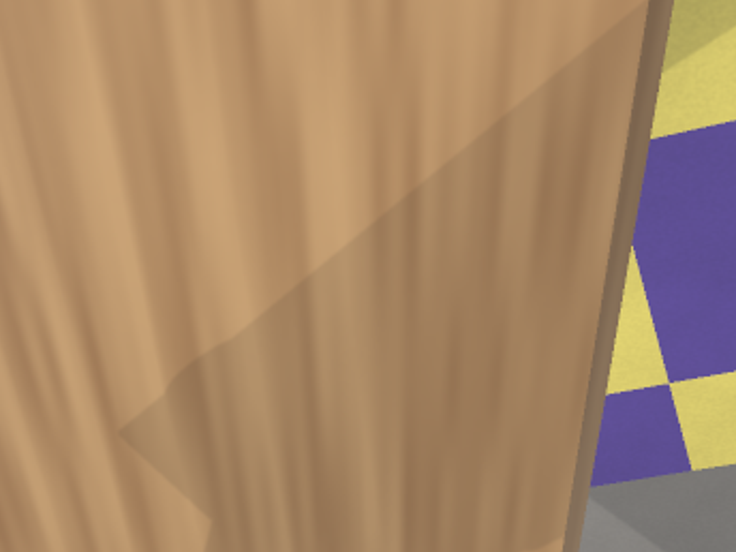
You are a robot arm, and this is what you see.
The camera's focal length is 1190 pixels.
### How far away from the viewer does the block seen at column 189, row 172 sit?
around 5.9 cm

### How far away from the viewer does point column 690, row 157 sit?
around 16.5 cm

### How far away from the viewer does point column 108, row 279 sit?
around 6.5 cm

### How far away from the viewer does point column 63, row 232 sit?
around 6.3 cm

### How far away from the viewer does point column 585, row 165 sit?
around 5.8 cm

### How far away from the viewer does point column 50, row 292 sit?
around 6.6 cm

